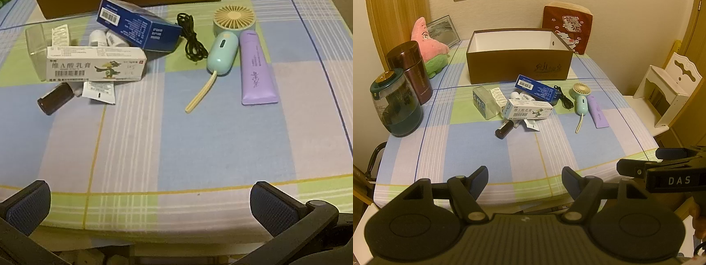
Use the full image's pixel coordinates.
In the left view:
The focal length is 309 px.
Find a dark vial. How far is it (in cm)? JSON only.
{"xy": [56, 98], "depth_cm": 40.7}
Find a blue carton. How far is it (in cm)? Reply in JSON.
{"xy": [138, 25], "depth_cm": 40.7}
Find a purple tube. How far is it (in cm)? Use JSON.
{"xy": [256, 70], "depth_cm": 37.2}
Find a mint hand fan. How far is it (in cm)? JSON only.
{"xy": [227, 35], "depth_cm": 40.4}
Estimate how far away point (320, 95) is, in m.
0.351
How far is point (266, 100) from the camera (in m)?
0.359
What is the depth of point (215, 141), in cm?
34.2
